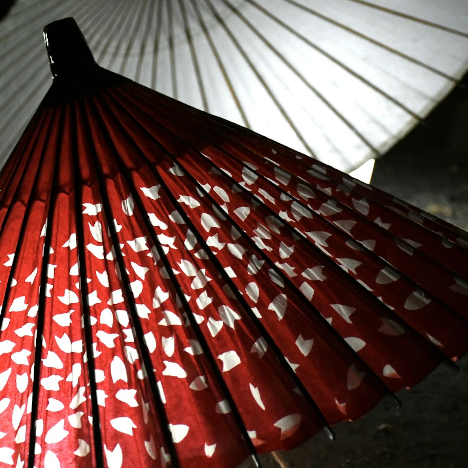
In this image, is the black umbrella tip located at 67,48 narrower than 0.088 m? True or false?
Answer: True
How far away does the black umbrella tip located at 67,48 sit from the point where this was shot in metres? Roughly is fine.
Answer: ~1.2 m
